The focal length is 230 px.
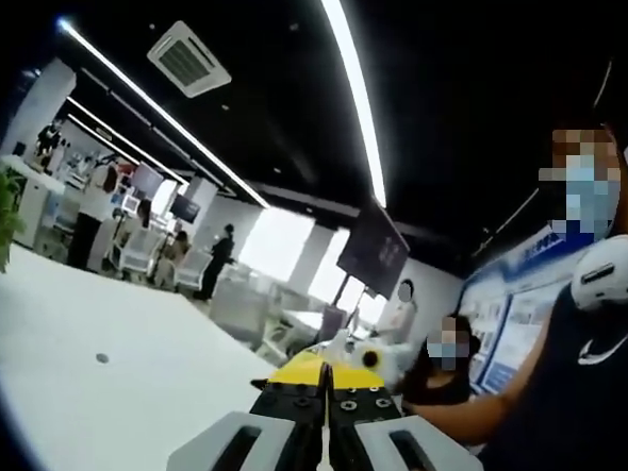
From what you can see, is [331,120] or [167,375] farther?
[331,120]

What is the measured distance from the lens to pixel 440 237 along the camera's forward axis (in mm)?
3653

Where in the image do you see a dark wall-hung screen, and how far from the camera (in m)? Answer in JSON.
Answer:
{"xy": [374, 249], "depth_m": 1.025}

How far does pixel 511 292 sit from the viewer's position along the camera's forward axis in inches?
68.38

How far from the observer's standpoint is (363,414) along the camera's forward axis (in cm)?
5.5

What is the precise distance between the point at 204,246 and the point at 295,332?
4764 mm

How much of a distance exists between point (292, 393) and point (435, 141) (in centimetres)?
248.9

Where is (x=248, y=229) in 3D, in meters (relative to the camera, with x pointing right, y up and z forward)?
(-1.728, 0.185, 5.796)

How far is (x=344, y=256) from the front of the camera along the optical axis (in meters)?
0.879

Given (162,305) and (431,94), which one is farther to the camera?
(431,94)

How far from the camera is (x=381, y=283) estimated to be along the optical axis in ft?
3.760

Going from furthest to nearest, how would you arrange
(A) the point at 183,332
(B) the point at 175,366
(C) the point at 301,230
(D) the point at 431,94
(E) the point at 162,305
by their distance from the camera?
1. (C) the point at 301,230
2. (D) the point at 431,94
3. (E) the point at 162,305
4. (A) the point at 183,332
5. (B) the point at 175,366

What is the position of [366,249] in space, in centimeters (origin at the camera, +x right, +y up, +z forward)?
(23.3, -6.0, 98.1)

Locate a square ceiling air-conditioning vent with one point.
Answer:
(188, 59)

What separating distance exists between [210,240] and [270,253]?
6.419 ft

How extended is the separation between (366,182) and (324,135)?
3.492 feet

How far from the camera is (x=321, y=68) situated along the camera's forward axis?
1.696 meters

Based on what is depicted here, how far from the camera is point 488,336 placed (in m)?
1.828

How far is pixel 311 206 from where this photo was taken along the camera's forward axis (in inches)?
192.11
